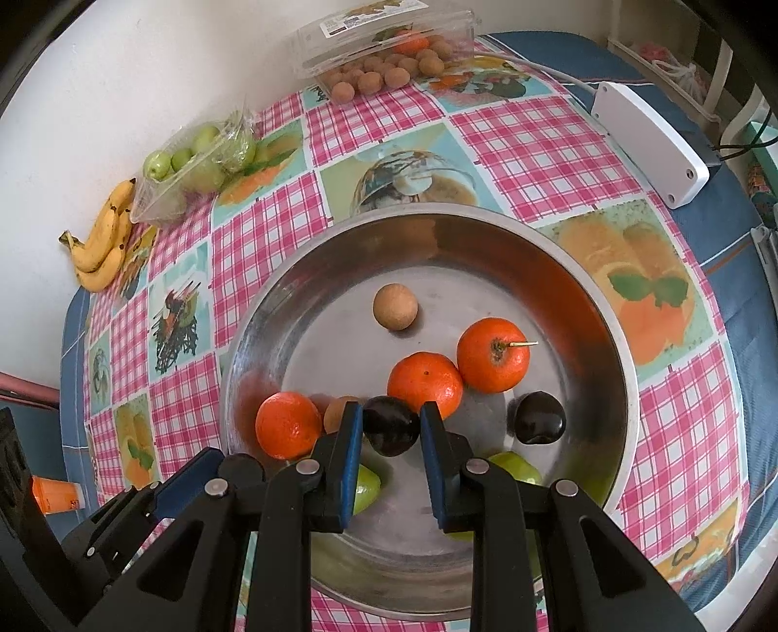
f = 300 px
the orange @ (425, 376) grip opening: 37 millimeters
the orange @ (425, 376) compared to the metal bowl @ (309, 334), nearer: the orange
spatial distance the metal bowl @ (309, 334) to the orange @ (425, 376): 91 millimeters
